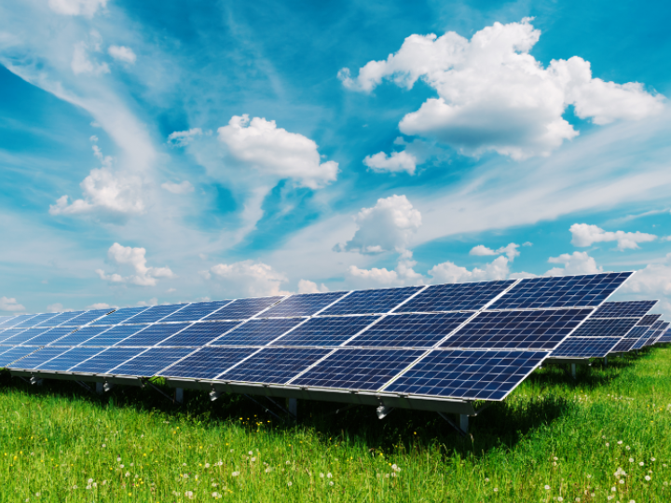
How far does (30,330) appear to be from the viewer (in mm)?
28109

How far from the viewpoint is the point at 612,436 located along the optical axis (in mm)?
9603

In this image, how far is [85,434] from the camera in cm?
1183

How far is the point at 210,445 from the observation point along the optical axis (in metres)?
10.3

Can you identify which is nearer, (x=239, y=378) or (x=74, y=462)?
(x=74, y=462)

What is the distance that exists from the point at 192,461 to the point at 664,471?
8.54 m

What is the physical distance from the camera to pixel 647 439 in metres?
9.38

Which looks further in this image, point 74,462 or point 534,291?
point 534,291

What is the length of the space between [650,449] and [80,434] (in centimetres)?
1241

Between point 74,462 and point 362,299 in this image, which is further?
point 362,299

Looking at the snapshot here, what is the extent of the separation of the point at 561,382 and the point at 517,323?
9.57 meters

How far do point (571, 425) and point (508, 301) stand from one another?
162 inches

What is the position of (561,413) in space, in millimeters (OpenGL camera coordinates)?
(5377, -3853, -11307)

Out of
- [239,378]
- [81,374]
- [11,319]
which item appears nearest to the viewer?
[239,378]

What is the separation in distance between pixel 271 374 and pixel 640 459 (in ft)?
25.8

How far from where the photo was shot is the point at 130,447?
10.7m

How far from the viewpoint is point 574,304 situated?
40.4 feet

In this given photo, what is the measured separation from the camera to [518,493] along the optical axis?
741 cm

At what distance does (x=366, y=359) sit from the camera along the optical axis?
11.5 metres

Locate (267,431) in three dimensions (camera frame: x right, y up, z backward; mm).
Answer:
(-1541, -4147, -11140)

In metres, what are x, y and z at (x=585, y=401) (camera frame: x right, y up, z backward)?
(7.07, -4.26, -13.41)

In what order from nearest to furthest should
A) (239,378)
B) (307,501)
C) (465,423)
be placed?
(307,501) < (465,423) < (239,378)

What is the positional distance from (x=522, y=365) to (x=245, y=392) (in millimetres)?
6380
